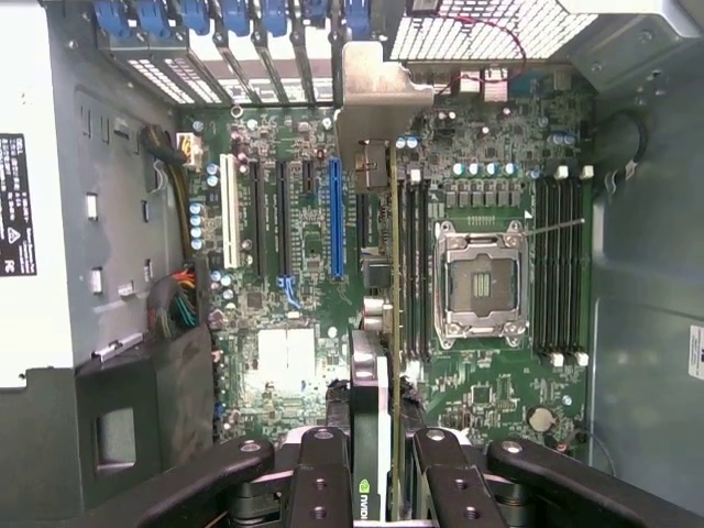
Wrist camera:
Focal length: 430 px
need distance the gpu located at x=374, y=385 to the CPU socket located at x=481, y=281
A rough figure will do.

240 millimetres.

need distance point x=425, y=204 to point x=130, y=64
A rough figure will do.

218 millimetres.

need distance point x=200, y=279 to point x=25, y=238
A rough figure will do.

137 millimetres.

need distance point x=207, y=289 to point x=693, y=200
A rough figure will do.

328 millimetres.

Is it the case that point x=25, y=238 lies farther from the camera than the CPU socket located at x=481, y=281? Reply YES or NO.

NO.

